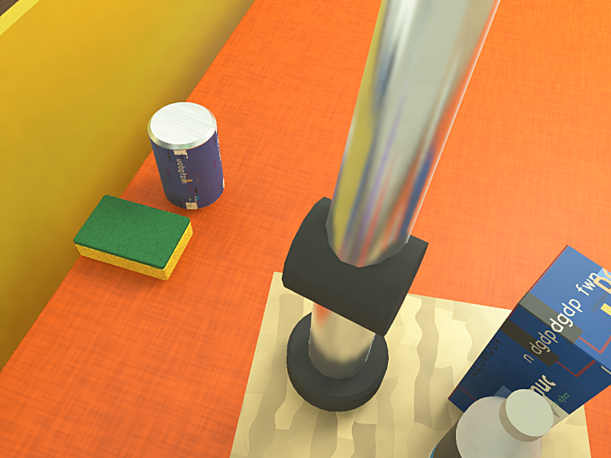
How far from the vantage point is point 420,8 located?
0.254 meters

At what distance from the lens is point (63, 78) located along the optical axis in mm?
661

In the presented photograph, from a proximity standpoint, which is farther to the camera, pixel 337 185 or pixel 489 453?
pixel 489 453

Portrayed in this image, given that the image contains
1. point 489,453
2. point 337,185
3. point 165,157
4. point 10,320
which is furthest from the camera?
point 10,320

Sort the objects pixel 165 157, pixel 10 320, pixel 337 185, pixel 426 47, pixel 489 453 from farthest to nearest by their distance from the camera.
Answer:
pixel 10 320 > pixel 165 157 > pixel 489 453 > pixel 337 185 > pixel 426 47

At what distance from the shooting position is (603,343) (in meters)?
0.354

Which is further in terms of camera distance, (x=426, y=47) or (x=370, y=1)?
(x=370, y=1)

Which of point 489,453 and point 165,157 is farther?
point 165,157

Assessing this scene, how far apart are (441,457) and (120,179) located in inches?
25.23

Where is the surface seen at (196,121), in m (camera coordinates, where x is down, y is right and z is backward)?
(-0.117, -0.118, -0.587)

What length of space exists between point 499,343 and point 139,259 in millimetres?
368

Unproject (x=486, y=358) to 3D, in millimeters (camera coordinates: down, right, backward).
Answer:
(105, 146, -437)

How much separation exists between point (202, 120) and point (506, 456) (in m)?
0.430

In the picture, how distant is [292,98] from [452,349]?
0.421 metres

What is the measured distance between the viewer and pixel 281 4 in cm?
92.1

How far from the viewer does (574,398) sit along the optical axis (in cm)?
38.5

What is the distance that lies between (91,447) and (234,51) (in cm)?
59.6

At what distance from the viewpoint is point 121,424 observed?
50.3 cm

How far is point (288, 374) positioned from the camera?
1.740 feet

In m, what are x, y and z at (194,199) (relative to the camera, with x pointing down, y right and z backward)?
(-0.035, -0.131, -0.635)

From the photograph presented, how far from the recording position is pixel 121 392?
520 millimetres

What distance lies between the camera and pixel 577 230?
2.152 feet

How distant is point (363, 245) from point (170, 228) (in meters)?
0.317
